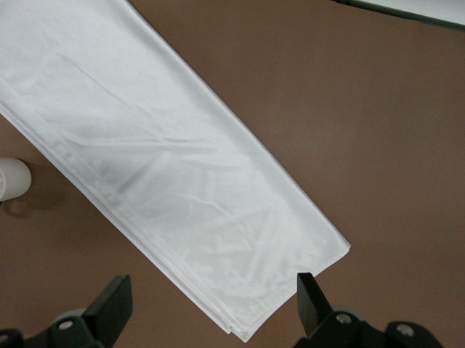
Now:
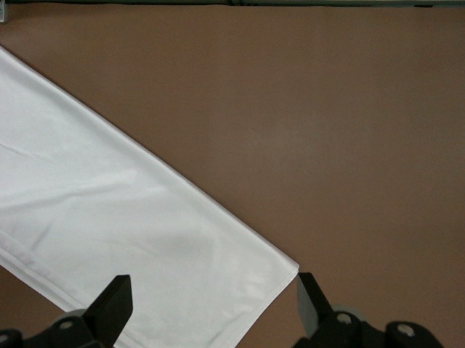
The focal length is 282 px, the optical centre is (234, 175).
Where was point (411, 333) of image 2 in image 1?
on the gripper
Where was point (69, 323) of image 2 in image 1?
on the gripper
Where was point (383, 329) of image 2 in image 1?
on the gripper
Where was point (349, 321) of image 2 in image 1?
on the gripper
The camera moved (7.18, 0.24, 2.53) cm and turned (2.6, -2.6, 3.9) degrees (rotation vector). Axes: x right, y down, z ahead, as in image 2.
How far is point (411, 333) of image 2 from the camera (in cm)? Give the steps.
Match in image 1: it moves with the camera, so can't triangulate
Depth: about 9.3 cm
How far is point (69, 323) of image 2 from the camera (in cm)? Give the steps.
Match in image 1: it moves with the camera, so can't triangulate
Depth: about 10.2 cm
